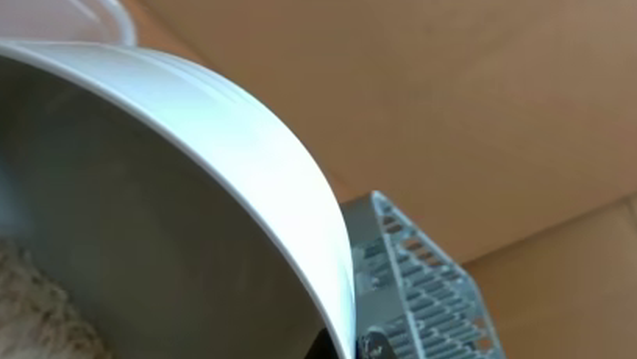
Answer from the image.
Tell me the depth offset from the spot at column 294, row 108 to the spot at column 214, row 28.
-12.8 centimetres

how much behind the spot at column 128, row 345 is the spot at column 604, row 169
86.0 centimetres

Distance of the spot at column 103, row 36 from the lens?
31.1 centimetres

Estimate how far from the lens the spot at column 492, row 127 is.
83.0 centimetres

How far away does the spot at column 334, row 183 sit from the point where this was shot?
86.7 centimetres

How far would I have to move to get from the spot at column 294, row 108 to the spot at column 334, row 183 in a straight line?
19.4 centimetres

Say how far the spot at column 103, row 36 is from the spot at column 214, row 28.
29.2 centimetres

